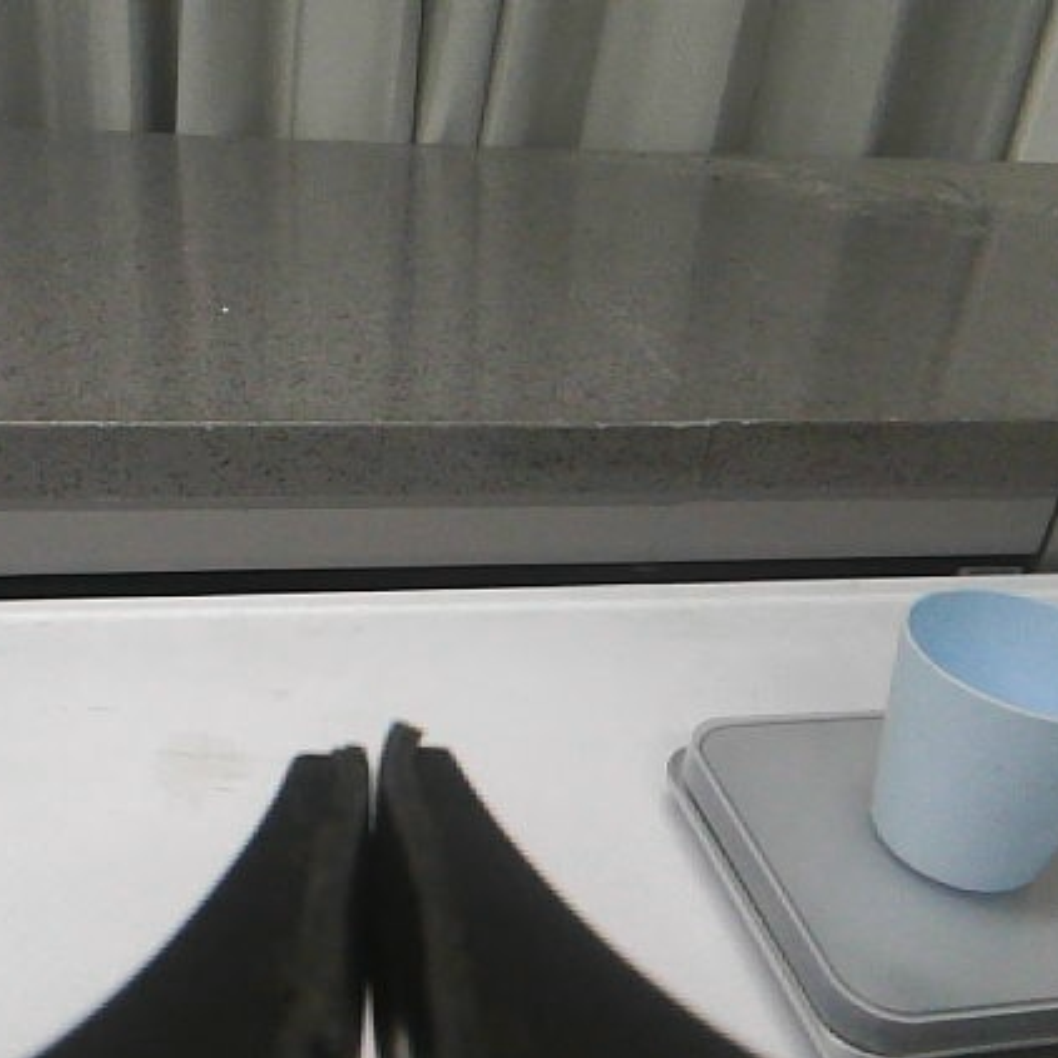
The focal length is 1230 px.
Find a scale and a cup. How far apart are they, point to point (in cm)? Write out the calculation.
Scale: pixel (996, 1026), depth ~ 37.3 cm
Cup: pixel (1056, 688), depth ~ 40.7 cm
Gap in the image plane ~ 10.5 cm
Depth gap = 40.7 - 37.3 = 3.4 cm
Total distance = sqrt(gap in the image plane**2 + depth gap**2) = sqrt(10.5**2 + 3.4**2) = 11.0 cm
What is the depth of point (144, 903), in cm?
43.9
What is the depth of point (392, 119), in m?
1.095
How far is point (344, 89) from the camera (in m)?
1.085
